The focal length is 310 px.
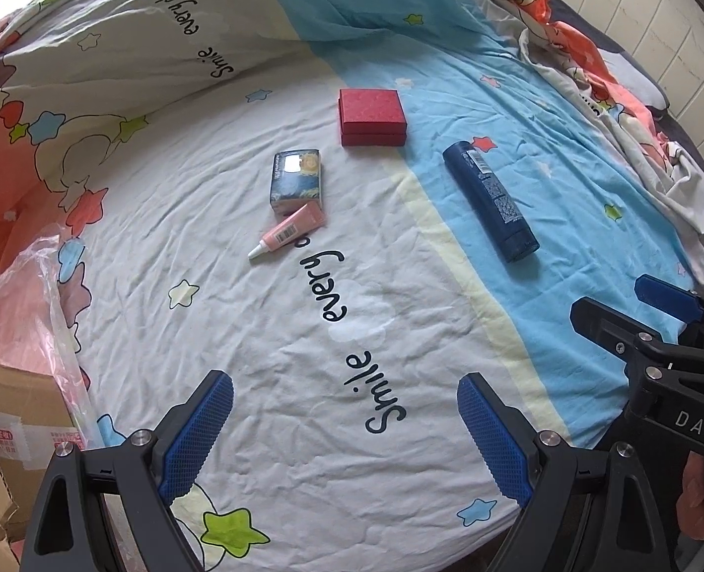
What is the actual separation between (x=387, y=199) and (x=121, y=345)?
0.30 m

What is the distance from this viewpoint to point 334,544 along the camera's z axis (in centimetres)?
18.6

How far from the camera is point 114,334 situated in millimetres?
235

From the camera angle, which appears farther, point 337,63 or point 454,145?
point 337,63

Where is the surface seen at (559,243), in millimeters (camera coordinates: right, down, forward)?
(226, -47, 275)

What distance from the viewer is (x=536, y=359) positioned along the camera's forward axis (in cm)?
23.6

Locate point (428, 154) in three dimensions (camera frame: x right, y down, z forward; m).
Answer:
(0.085, -0.145, 0.308)

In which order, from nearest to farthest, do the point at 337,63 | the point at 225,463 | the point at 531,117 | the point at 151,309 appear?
the point at 225,463
the point at 151,309
the point at 531,117
the point at 337,63

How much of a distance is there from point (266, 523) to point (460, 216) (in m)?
0.33

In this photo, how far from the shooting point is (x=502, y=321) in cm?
24.7

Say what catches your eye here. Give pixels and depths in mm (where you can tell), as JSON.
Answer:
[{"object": "folded quilt", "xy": [158, 36]}, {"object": "red box", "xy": [372, 118], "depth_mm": 283}, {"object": "small blue carton", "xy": [297, 180], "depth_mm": 266}, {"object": "cardboard box", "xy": [14, 418]}, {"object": "pink tube", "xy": [290, 232], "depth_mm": 261}]

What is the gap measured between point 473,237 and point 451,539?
0.28m

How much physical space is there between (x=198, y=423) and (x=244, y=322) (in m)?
0.17

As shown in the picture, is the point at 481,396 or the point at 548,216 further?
the point at 548,216

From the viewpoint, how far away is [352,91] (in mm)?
298

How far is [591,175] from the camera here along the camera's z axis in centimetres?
31.1

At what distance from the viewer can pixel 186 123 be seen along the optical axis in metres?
0.33

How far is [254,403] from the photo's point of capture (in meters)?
0.22
